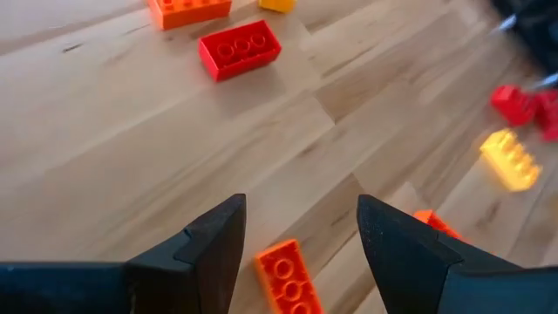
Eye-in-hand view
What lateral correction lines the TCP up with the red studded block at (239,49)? 46 millimeters to the left.
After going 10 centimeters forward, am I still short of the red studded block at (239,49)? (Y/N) Y.
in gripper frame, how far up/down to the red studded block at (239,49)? 62 millimeters up.
